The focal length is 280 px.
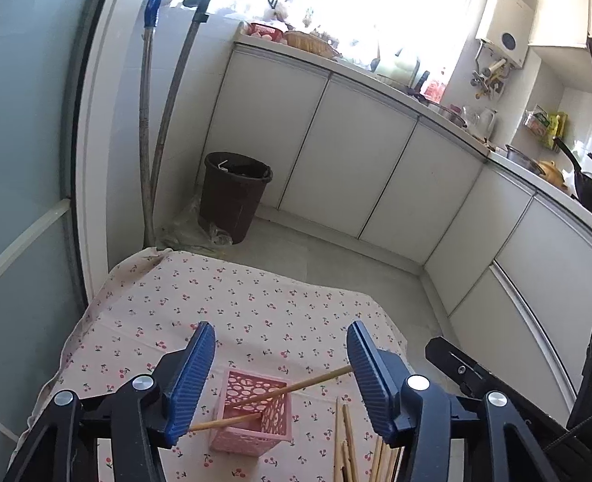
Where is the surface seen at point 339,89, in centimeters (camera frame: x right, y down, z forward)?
(17.3, -59.2, 99.4)

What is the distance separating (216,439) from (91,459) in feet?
0.788

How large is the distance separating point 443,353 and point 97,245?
18.06 inches

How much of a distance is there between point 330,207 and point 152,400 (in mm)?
1223

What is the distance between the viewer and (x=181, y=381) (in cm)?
7.8

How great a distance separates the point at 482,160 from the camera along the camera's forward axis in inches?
42.36

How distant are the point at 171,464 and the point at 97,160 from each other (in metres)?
0.391

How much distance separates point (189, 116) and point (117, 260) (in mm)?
527

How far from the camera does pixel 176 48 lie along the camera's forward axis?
1.792ft

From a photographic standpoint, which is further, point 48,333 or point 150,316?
point 150,316

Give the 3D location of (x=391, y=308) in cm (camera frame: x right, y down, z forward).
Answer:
(40.5, 27.7, 112.7)

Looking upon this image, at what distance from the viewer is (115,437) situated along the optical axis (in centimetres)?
4.9

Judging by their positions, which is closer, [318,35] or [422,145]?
[422,145]

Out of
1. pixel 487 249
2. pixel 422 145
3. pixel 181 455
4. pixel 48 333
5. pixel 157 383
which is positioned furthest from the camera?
pixel 422 145

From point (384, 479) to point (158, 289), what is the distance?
0.485m

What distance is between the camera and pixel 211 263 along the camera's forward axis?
556 millimetres

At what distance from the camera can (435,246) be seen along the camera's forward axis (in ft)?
4.322

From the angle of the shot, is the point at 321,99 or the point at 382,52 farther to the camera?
the point at 382,52

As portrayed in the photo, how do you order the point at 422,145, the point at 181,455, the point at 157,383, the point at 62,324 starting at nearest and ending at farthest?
1. the point at 157,383
2. the point at 181,455
3. the point at 62,324
4. the point at 422,145

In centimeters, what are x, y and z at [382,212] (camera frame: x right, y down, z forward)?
(39.3, -13.3, 125.0)

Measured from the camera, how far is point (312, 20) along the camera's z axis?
1296 millimetres

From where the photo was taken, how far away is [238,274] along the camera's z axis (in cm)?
55.5

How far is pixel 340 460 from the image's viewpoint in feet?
1.002
